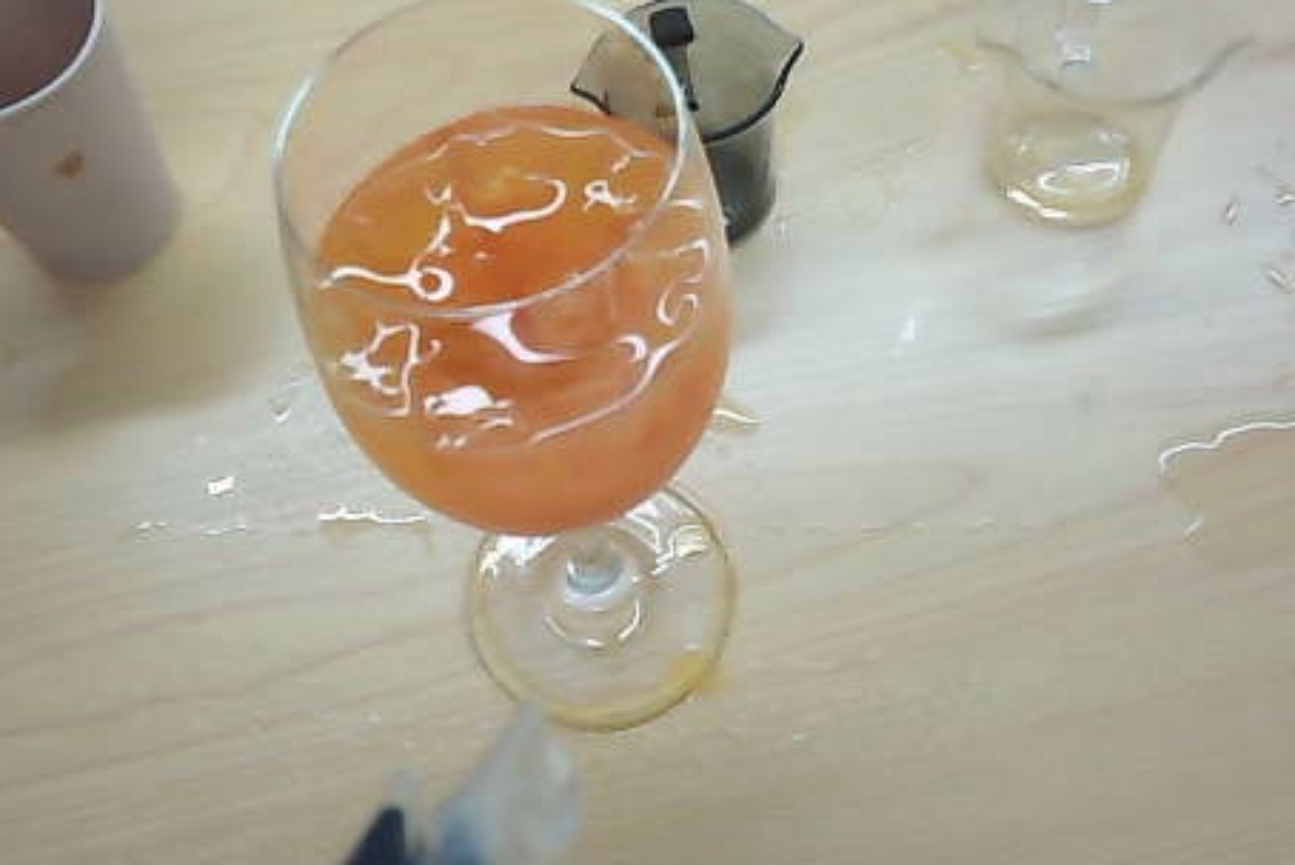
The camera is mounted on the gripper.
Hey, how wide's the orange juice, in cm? 7.3 cm
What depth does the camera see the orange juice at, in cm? 19.6 cm
